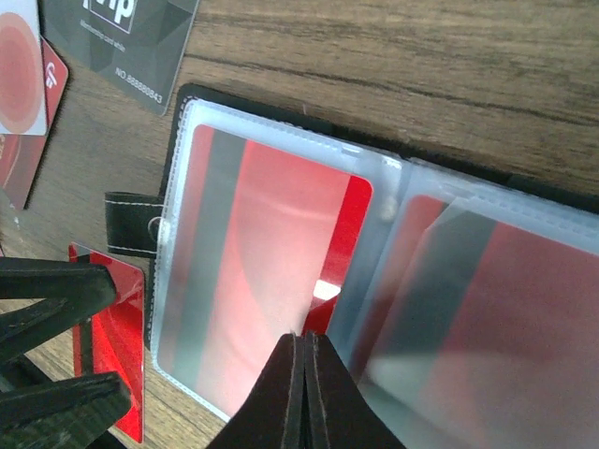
Of point (x=141, y=369) and point (x=303, y=52), the camera is closer to point (x=303, y=52).
The camera is separated from point (x=321, y=147) by 9 cm.
Point (x=469, y=267) is at a depth of 7 cm.
